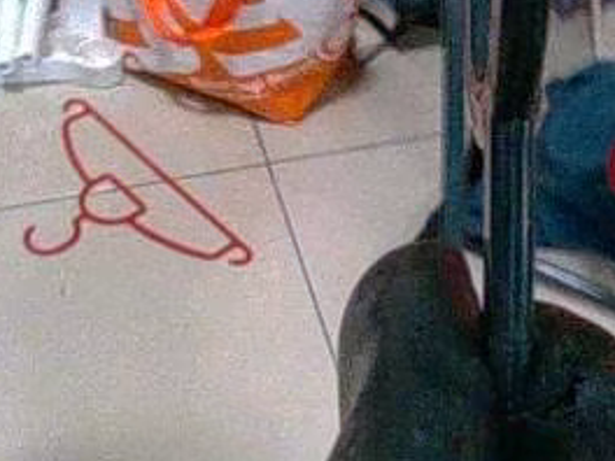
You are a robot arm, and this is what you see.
Is the surface at (150, 180) nearer than 80 inches to the camera or not? (Y/N)
Y
Work out how far the surface at (50, 84) is from the camera's viewpoint.
About 46.8 inches
Is the gap between the camera and the surface at (290, 24) smaller than 80 inches? (Y/N)
Y
The surface at (94, 213) is how far from the camera?
About 41.5 inches
What's the z-distance of the surface at (320, 208) from the camera?
About 41.5 inches
Give the 3D distance separating the surface at (50, 84) and the surface at (54, 215).
About 8.4 inches
Compute the norm of the vector from the surface at (150, 180) to the surface at (290, 24).
About 9.3 inches
